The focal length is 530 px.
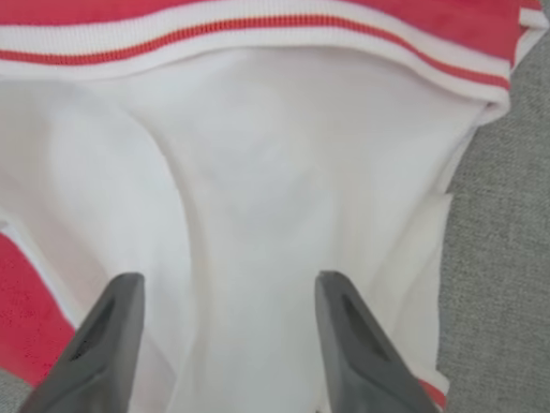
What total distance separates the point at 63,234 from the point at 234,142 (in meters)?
0.05

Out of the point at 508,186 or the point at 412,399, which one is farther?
the point at 508,186

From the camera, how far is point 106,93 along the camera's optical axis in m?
0.12

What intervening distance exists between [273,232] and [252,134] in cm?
2.2

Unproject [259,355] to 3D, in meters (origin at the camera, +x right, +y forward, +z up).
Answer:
(-0.004, 0.120, -0.035)

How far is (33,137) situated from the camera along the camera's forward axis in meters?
0.12

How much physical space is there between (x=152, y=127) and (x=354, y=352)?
66mm

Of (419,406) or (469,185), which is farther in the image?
(469,185)

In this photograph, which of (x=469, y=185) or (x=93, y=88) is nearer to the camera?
(x=93, y=88)

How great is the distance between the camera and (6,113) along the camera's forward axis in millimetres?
116

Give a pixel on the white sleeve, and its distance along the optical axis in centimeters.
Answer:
(225, 167), 11.7 centimeters

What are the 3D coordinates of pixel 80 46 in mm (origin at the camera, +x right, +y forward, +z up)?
(-42, 114, 35)

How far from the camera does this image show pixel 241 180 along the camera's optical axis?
0.12 m

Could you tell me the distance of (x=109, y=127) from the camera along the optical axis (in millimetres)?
117

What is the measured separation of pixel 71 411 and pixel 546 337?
4.72 inches

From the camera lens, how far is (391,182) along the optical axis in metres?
0.12

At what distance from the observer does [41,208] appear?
0.402 feet

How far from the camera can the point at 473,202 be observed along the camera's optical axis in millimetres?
144
